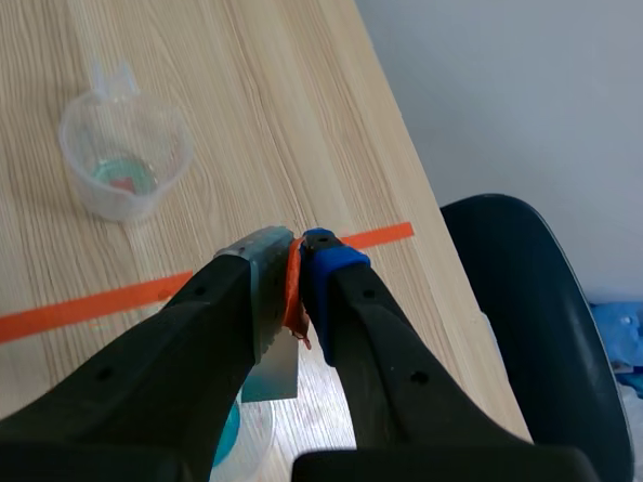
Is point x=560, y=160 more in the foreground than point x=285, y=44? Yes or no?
no

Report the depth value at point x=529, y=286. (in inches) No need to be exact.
22

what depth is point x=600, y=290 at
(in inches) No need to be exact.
66

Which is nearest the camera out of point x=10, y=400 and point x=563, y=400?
point x=10, y=400

